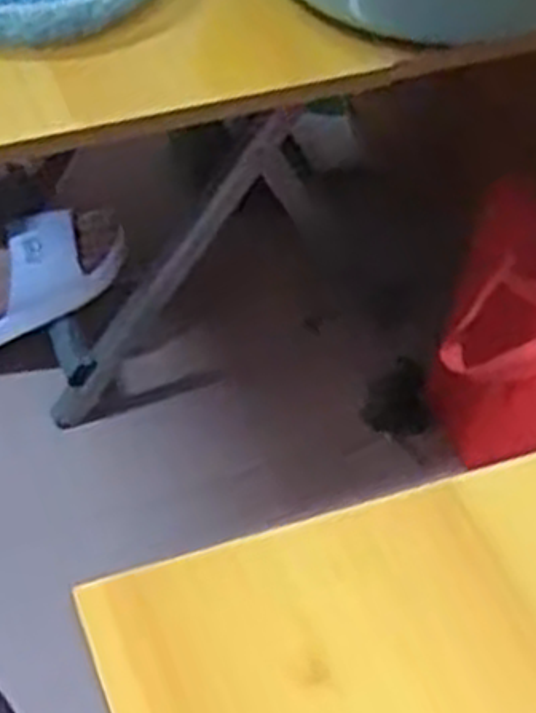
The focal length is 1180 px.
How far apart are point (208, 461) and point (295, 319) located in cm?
16.8

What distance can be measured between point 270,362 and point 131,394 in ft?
0.470

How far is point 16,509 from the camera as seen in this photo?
119.7 centimetres

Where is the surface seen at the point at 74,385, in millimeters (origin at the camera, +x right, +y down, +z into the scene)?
(-181, 27, 1093)

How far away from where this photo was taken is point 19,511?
3.929 ft

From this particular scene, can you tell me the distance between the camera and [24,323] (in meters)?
1.106

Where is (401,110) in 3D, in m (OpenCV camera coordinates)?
(0.121, -0.226, 1.089)

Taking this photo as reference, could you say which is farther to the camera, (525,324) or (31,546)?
(31,546)

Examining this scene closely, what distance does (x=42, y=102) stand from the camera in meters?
0.785

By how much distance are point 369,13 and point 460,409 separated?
0.314 metres

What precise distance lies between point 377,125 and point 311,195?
98mm

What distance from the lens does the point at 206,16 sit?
77.5 centimetres

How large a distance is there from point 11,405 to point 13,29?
52.7cm

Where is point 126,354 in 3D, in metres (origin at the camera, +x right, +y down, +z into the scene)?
(-0.144, -0.002, 1.192)

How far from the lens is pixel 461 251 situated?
113.3 cm

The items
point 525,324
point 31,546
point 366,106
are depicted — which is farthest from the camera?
point 31,546

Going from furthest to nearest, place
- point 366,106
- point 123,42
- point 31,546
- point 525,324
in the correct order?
point 31,546 → point 366,106 → point 525,324 → point 123,42

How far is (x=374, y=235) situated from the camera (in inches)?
45.61

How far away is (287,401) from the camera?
1.177 meters

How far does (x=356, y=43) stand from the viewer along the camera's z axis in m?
0.798

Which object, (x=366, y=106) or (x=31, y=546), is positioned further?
(x=31, y=546)

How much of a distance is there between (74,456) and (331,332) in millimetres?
286
